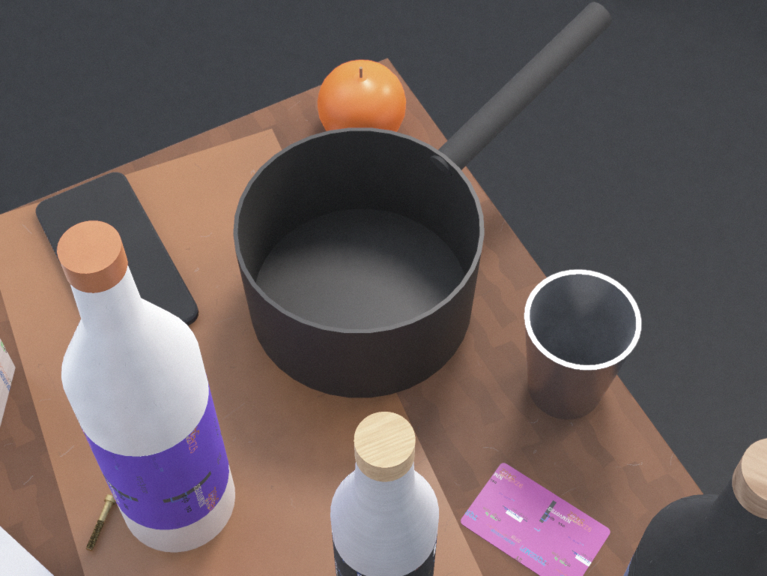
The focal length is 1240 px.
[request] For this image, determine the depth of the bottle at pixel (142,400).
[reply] 65.3 cm
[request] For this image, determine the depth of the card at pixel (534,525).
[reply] 82.8 cm
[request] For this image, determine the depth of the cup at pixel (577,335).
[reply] 87.4 cm
